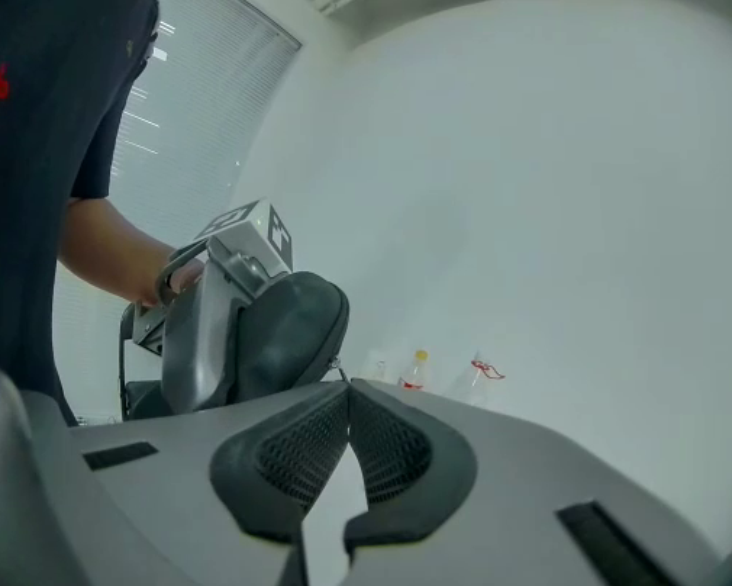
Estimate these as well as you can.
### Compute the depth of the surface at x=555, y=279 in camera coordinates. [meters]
About 0.407 m from the camera.

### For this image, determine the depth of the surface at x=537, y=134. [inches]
Roughly 16.9 in.

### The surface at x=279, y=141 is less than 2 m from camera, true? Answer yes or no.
Yes

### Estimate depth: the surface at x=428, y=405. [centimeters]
Its depth is about 8.1 cm.

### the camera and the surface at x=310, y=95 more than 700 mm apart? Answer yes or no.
Yes

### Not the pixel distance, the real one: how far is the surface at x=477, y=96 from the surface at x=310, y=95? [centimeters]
About 105.2 cm, straight-line.

